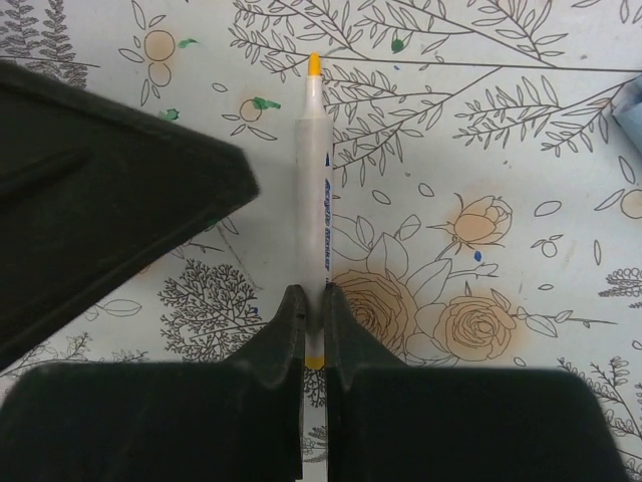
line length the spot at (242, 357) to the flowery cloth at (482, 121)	4.1 inches
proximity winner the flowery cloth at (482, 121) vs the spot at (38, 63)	the flowery cloth at (482, 121)
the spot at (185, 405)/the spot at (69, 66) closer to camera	the spot at (185, 405)
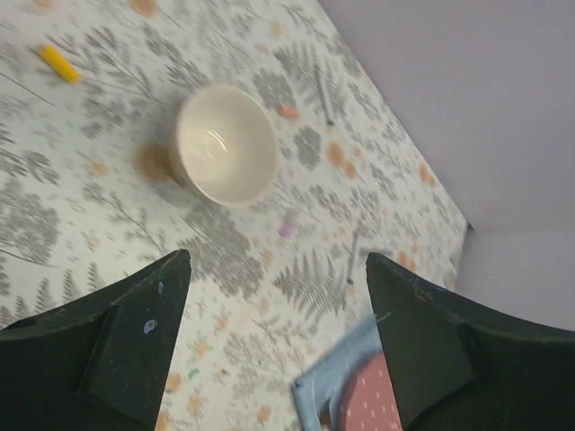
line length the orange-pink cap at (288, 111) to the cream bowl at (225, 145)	5.4 inches
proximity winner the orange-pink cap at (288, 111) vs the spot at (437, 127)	the orange-pink cap at (288, 111)
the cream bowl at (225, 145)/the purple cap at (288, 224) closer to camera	the cream bowl
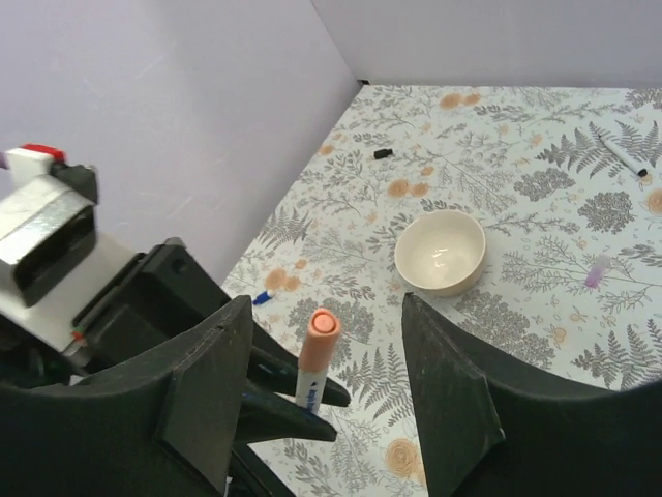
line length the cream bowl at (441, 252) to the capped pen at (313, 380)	16.7 inches
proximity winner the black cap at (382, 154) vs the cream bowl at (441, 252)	the cream bowl
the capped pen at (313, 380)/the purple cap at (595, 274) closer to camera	the capped pen
